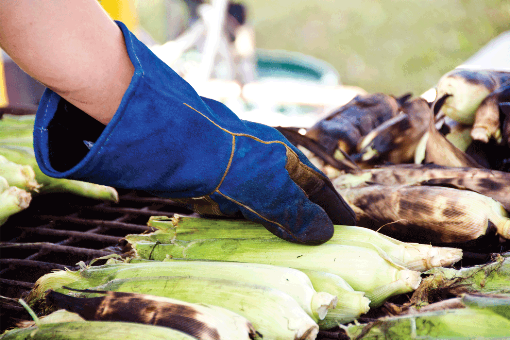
the green corn husk seen at 339,237 distance from lens:
0.382m
estimated depth of the welding glove cuff:
0.327m
point-to-point distance the welding glove cuff seen at 191,154–the green corn husk seen at 339,237:
0.152m
